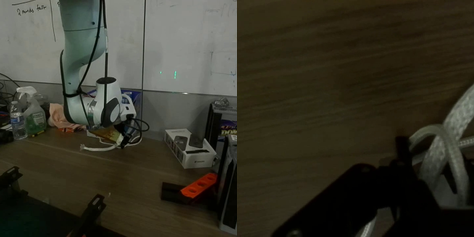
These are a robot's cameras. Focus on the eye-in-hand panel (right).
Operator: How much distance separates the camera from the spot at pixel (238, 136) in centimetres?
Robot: Roughly 16.9 cm
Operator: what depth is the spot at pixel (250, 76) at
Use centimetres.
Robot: Roughly 14.1 cm
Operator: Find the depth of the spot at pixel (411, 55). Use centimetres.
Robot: Roughly 13.1 cm
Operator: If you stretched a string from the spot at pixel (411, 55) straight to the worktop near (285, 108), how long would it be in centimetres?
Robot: Roughly 8.3 cm
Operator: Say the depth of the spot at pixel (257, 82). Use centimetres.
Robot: Roughly 14.3 cm
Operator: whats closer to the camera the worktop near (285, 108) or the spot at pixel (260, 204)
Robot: The worktop near (285, 108)
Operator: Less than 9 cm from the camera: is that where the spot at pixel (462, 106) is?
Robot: No
